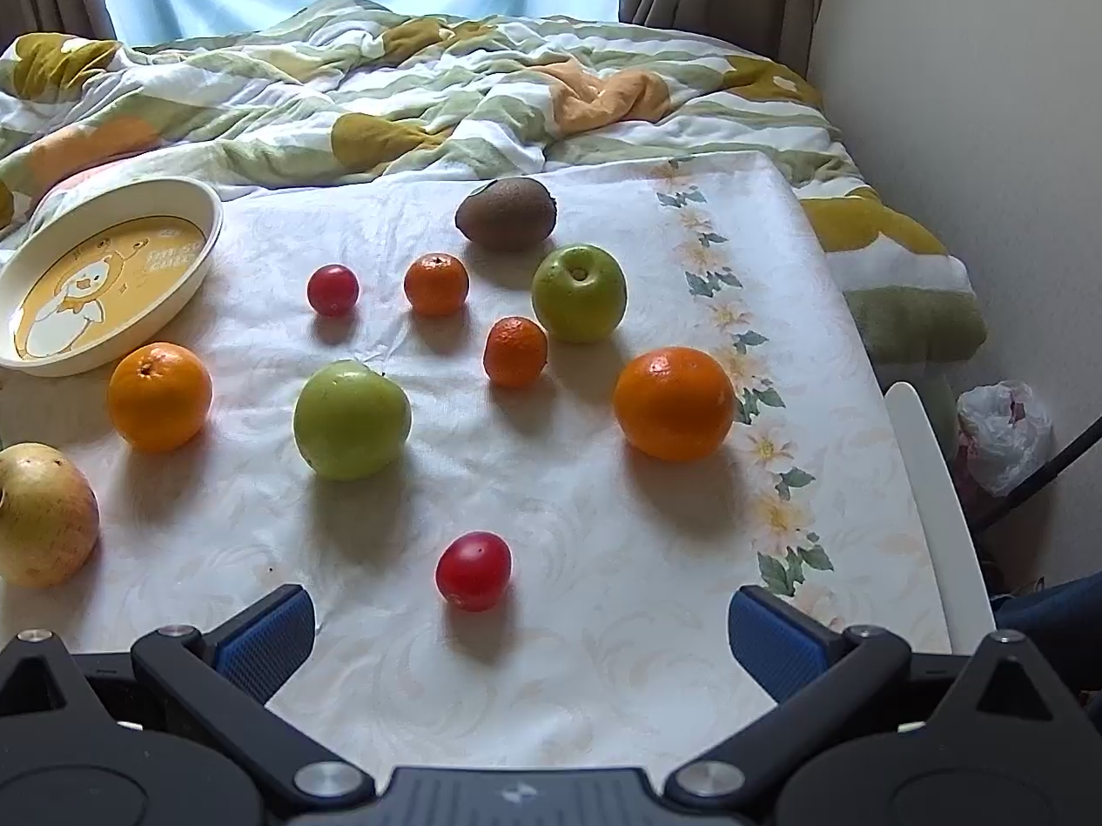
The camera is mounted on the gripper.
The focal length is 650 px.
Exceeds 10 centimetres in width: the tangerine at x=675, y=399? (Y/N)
N

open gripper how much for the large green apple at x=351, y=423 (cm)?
5.2 centimetres

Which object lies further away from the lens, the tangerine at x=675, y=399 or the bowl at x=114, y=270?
The bowl

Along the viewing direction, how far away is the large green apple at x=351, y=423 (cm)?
27.4 centimetres

